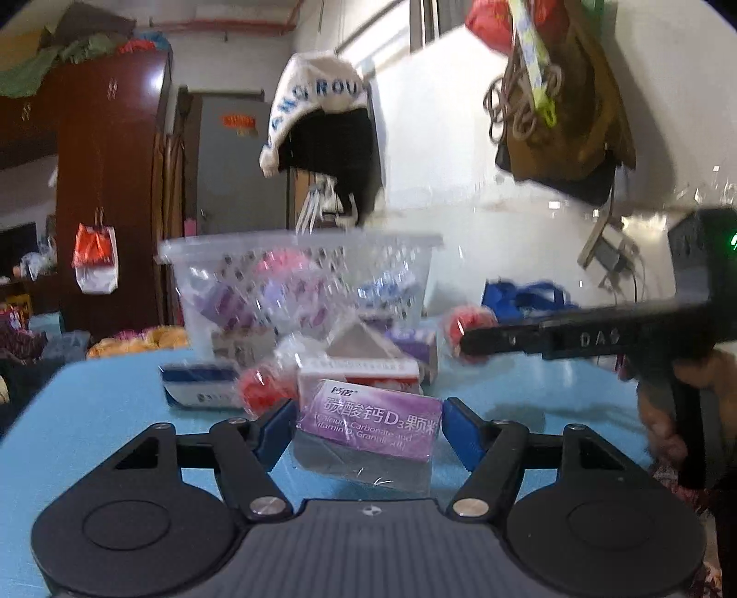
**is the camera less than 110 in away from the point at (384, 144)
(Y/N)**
Y

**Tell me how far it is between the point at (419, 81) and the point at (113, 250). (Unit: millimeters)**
~2077 mm

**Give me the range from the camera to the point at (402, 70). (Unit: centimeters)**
~113.0 cm

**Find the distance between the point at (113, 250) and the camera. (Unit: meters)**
~1.782 m

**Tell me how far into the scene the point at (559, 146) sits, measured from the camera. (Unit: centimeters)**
~46.2 cm

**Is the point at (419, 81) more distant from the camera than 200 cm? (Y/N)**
N

